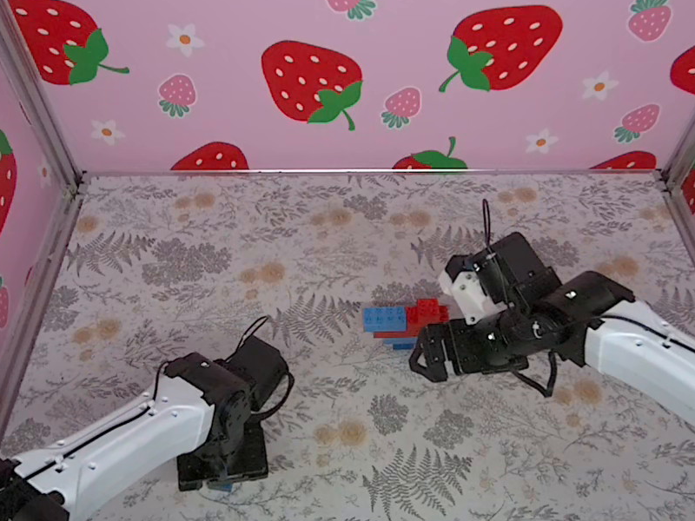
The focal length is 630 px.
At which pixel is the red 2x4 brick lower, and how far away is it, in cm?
(429, 313), 92.4 cm
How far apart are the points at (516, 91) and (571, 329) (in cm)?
65.3
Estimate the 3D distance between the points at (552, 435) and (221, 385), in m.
0.53
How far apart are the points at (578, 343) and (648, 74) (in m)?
0.72
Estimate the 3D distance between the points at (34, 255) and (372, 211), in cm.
62.6
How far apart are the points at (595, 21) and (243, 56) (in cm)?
58.4
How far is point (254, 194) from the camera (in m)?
1.21
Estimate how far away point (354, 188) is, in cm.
121.4
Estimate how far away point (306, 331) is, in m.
1.02
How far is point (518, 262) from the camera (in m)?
0.66
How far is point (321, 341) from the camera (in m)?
1.00
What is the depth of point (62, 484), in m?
0.46
